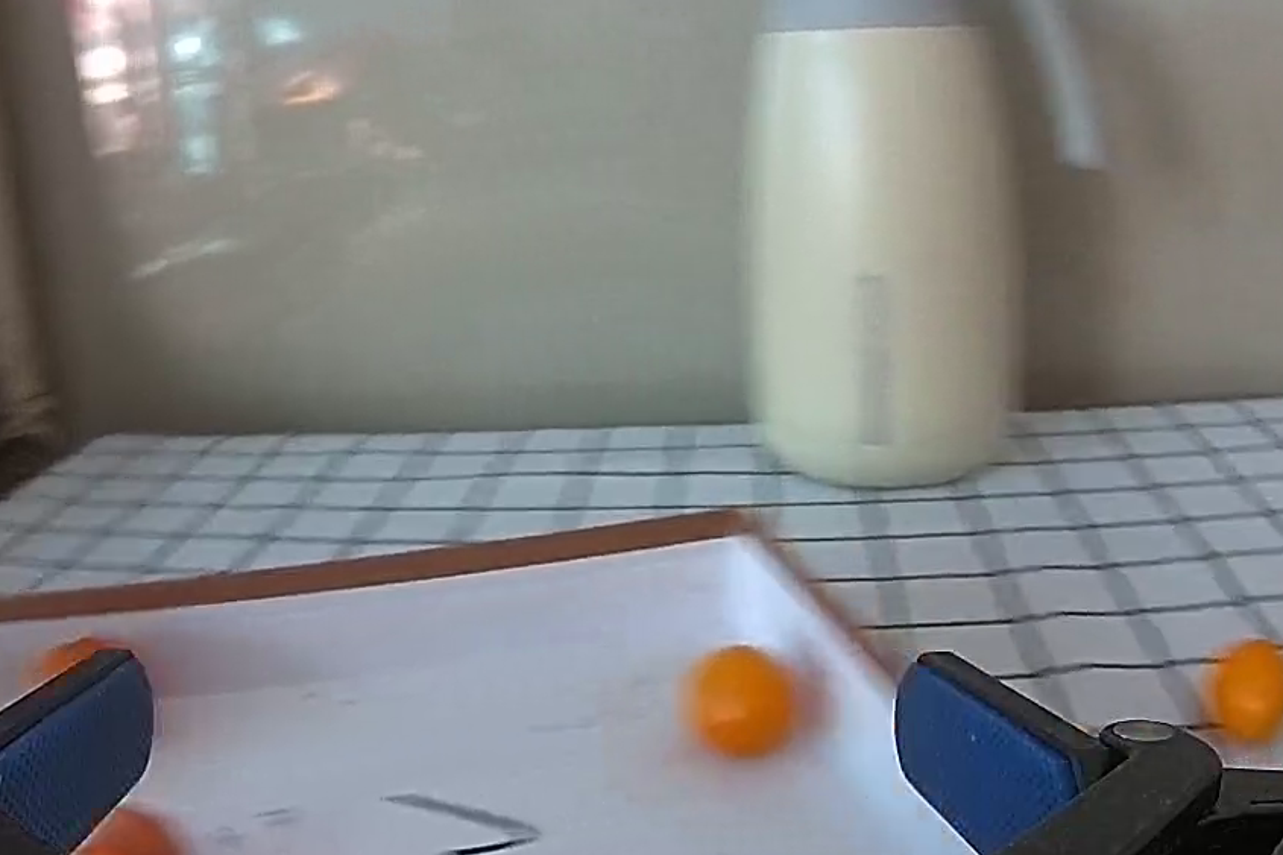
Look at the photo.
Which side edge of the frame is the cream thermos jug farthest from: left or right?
left
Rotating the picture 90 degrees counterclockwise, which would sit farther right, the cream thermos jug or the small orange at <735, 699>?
the small orange
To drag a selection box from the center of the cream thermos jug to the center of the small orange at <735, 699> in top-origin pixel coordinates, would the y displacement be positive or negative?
positive
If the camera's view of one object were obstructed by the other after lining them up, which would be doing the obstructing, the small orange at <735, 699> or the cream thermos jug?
the small orange
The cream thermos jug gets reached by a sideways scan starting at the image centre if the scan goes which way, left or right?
right
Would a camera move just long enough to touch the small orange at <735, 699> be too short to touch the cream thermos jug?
yes
